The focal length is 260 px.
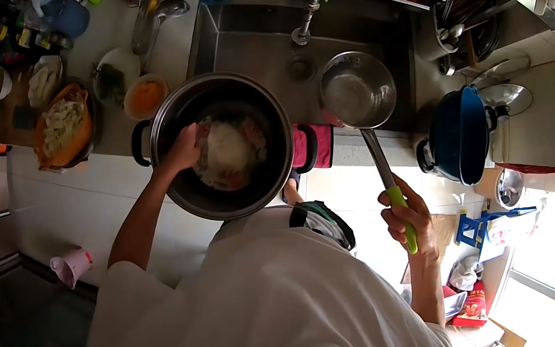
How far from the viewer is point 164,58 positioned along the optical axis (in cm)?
60.6

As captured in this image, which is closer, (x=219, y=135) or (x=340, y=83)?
(x=340, y=83)

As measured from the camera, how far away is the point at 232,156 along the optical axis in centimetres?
59.8

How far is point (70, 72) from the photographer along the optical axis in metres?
0.60

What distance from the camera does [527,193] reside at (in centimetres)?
118.9

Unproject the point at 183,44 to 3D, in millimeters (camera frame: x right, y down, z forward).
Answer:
(-268, -350, 620)

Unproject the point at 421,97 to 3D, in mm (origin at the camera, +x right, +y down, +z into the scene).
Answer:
(450, -228, 688)

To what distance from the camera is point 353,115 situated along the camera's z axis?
0.54 m

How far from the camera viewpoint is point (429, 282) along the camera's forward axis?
35.9cm

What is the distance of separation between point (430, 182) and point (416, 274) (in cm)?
145.1

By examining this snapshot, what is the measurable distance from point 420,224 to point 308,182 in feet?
3.80

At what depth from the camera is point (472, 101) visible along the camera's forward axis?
0.50 meters

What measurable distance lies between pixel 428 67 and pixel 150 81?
2.684ft

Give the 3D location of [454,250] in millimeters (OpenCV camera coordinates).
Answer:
(1322, 634, 1558)

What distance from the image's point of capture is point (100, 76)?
59.0cm

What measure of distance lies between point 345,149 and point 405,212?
0.36 meters

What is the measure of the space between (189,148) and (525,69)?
0.99 meters

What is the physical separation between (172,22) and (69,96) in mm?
392

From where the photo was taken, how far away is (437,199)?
1.58m
